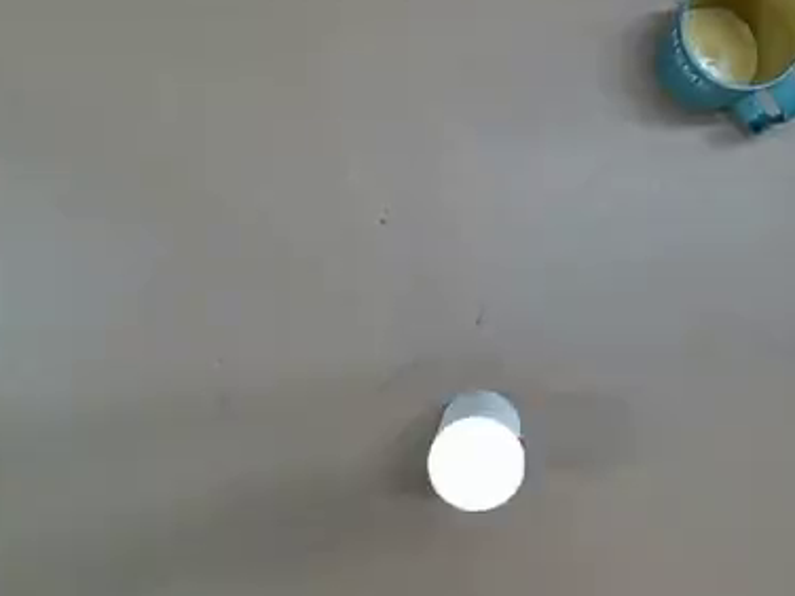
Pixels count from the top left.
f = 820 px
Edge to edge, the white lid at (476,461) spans 0.056 meters.
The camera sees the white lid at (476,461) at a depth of 0.482 meters.
